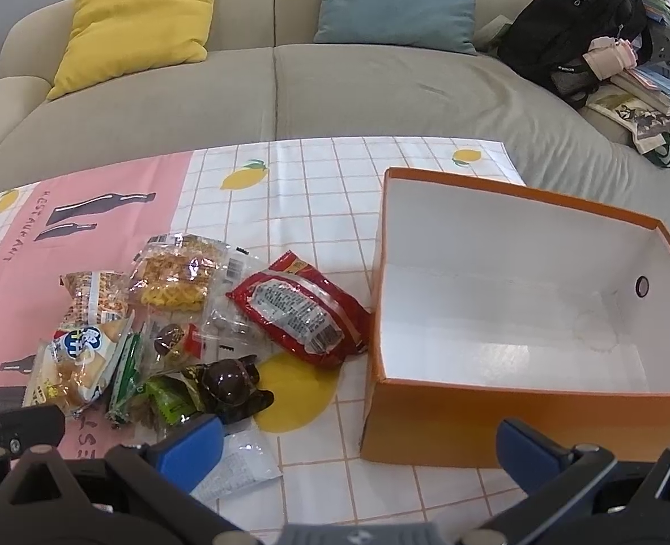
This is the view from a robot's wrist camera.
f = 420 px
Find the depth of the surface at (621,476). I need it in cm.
6.6 centimeters
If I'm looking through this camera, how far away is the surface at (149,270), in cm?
38.9 centimeters
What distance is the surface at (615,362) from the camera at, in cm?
35.8 centimeters
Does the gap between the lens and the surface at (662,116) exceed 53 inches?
no
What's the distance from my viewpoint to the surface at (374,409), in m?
0.235 meters
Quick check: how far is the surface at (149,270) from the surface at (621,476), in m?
0.406 meters
